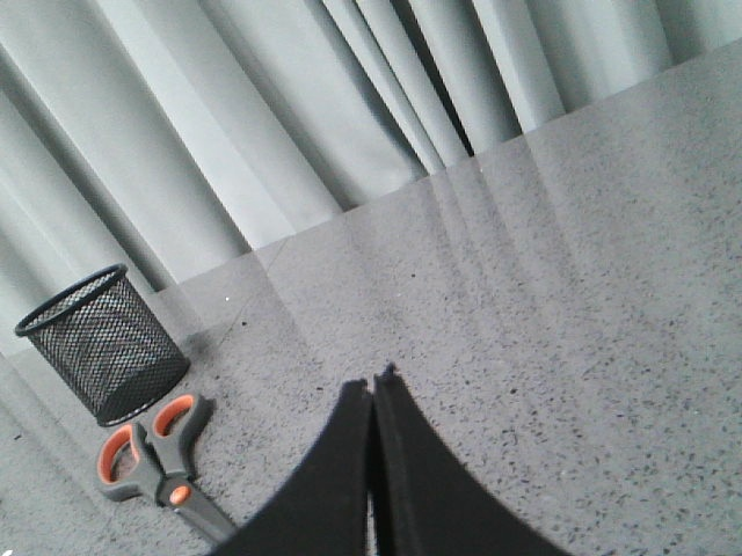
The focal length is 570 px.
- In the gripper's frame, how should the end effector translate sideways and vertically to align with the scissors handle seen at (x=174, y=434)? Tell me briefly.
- Move the gripper 12.1 cm left and 15.0 cm down.
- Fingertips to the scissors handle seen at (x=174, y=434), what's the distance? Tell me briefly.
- About 27.5 cm.
